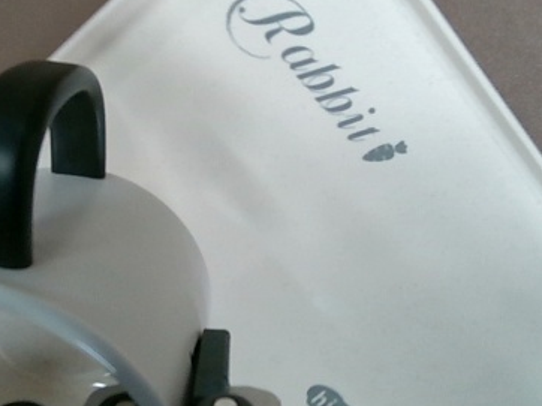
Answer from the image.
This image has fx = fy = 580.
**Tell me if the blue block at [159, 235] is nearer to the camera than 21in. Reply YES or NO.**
I don't see a blue block.

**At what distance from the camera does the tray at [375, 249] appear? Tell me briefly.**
About 9.8in from the camera.

